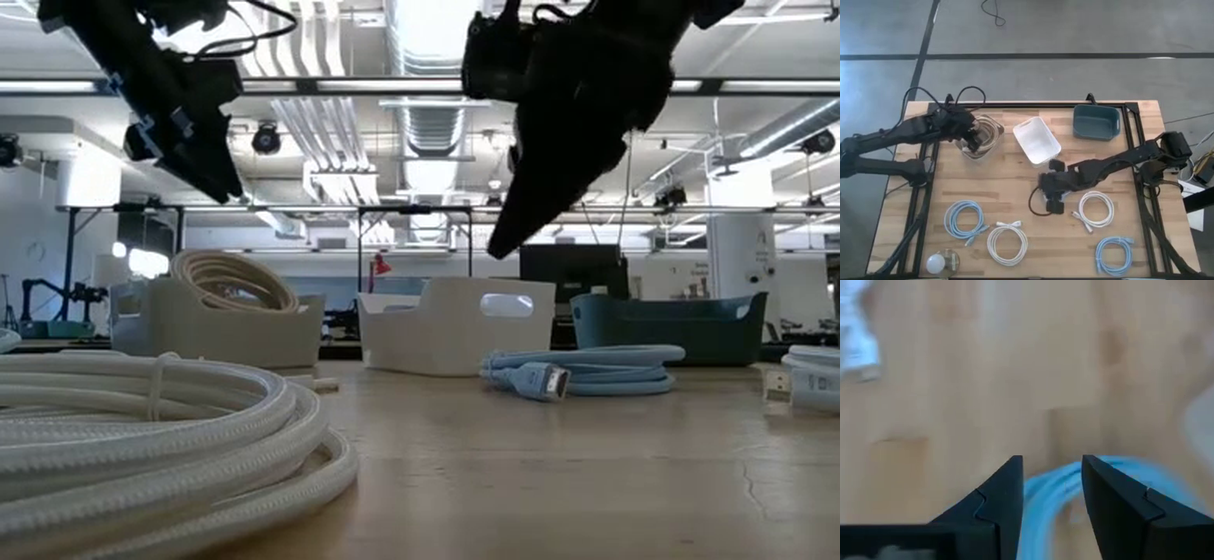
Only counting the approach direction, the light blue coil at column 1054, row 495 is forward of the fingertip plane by 0.051 m.
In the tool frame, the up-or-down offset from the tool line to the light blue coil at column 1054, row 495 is 0.049 m down.
